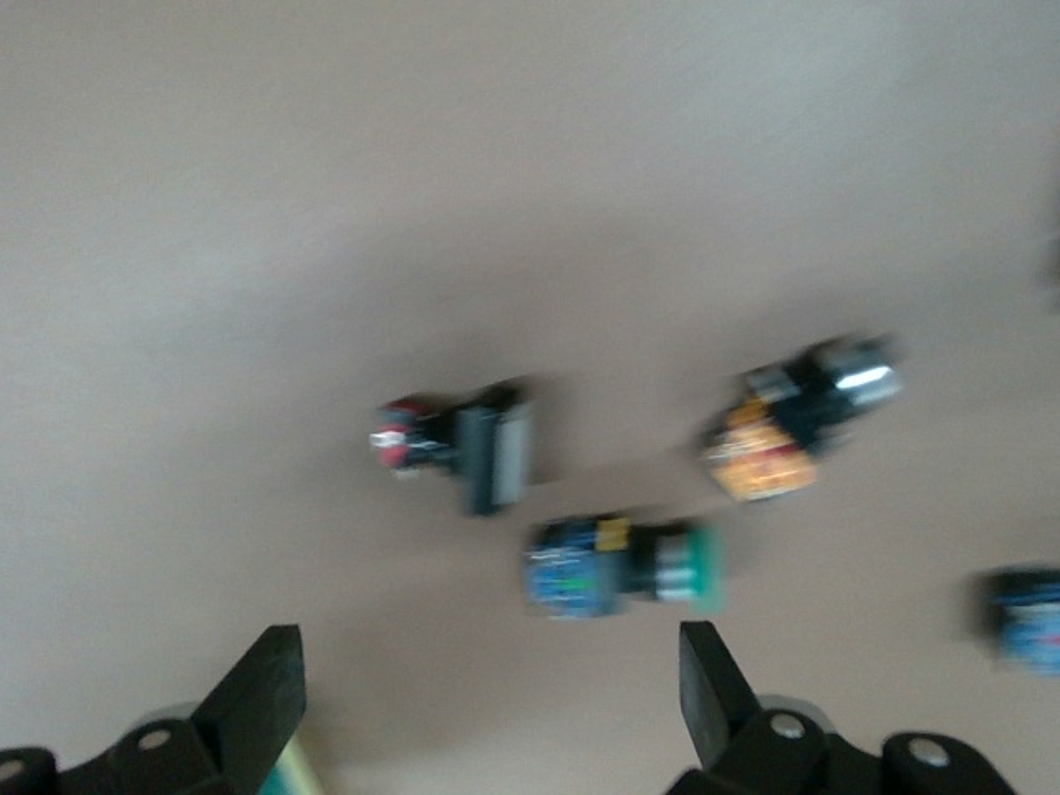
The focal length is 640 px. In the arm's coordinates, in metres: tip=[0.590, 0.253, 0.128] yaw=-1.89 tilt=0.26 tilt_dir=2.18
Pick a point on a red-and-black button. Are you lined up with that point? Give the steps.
Red-and-black button: at (456, 446)
Going straight down, the gripper lands at: (553, 441)
Gap right in the image ≈ -0.038 m
Gap up in the image ≈ 0.004 m
Image right, in the arm's axes = (cos(yaw), sin(yaw)) = (cos(-1.89), sin(-1.89)) = (-0.314, -0.949)
Image up, in the arm's axes = (-sin(yaw), cos(yaw)) = (0.949, -0.314)
Move = gap right × image right + gap up × image up = -0.038 × (-0.314, -0.949) + 0.004 × (0.949, -0.314) = (0.016, 0.035) m
Target = tip + move = (0.590, 0.253) + (0.016, 0.035) = (0.606, 0.288) m
Distance to move = √(0.016² + 0.035²) = 0.038 m
Lined up (within 0.02 m)? 0.038 ≥ 0.02, so no
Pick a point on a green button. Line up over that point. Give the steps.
Green button: at (706, 567)
Going straight down, the gripper lands at: (553, 441)
Gap right in the image ≈ 0.068 m
Gap up in the image ≈ -0.044 m
Image right, in the arm's axes = (cos(yaw), sin(yaw)) = (cos(-1.89), sin(-1.89)) = (-0.314, -0.949)
Image up, in the arm's axes = (-sin(yaw), cos(yaw)) = (0.949, -0.314)
Move = gap right × image right + gap up × image up = 0.068 × (-0.314, -0.949) + (-0.044) × (0.949, -0.314) = (-0.063, -0.051) m
Target = tip + move = (0.590, 0.253) + (-0.063, -0.051) = (0.527, 0.202) m
Distance to move = √((-0.063)² + (-0.051)²) = 0.081 m
Lined up already (within 0.02 m)? 0.081 ≥ 0.02, so no
